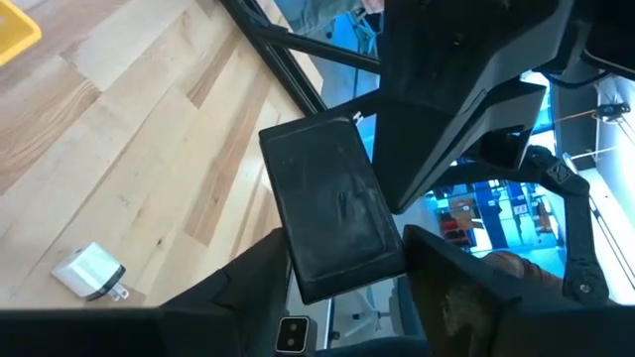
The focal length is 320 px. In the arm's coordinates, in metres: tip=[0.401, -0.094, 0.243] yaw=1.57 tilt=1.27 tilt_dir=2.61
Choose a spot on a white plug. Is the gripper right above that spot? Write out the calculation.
White plug: at (89, 272)
Where the gripper would land: (349, 237)
Gap right in the image ≈ 0.016 m, ignoring height (the point only appears left of the landing spot because of the viewpoint)
Gap up in the image ≈ 0.033 m, ignoring height (the point only appears below the landing spot because of the viewpoint)
Image right, in the arm's axes = (cos(yaw), sin(yaw)) = (cos(1.57), sin(1.57)) = (0.001, 1.000)
Image up, in the arm's axes = (-sin(yaw), cos(yaw)) = (-1.000, 0.001)
Move = gap right × image right + gap up × image up = 0.016 × (0.001, 1.000) + 0.033 × (-1.000, 0.001) = (-0.033, 0.016) m
Goal = tip + move = (0.401, -0.094) + (-0.033, 0.016) = (0.368, -0.078) m
Length of the move = √((-0.033)² + 0.016²) = 0.037 m
Lined up (within 0.02 m)? 0.037 ≥ 0.02, so no
